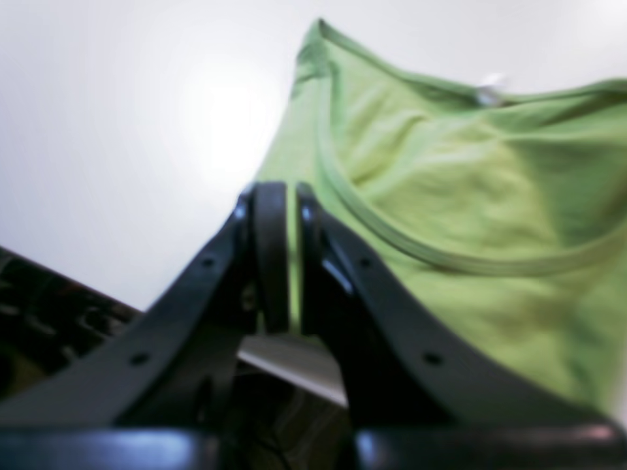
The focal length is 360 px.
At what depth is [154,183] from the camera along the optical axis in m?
0.226

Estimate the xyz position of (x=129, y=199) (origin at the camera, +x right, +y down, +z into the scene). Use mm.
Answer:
(-118, -23, 221)

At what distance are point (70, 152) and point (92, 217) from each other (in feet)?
0.179

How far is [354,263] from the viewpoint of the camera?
0.082 m

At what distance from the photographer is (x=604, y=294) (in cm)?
21.1

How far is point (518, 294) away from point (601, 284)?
53mm

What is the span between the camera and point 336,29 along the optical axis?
0.266m

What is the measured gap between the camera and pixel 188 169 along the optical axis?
0.231 meters

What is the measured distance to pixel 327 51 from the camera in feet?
0.842

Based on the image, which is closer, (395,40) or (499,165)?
(499,165)

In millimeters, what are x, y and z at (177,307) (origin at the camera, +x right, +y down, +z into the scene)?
(-26, 14, 67)

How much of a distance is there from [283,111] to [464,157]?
121mm

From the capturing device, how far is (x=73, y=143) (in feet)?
0.771

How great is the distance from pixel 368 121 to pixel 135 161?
0.159 metres

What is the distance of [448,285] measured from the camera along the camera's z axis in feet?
0.634

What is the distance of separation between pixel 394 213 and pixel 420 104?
3.86 inches

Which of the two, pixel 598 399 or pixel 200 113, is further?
pixel 200 113

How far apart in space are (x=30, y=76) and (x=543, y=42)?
1.268 feet

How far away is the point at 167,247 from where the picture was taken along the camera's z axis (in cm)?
21.2

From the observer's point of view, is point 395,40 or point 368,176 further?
point 395,40

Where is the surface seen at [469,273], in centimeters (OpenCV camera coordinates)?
(8.4, 2.1, 20.0)
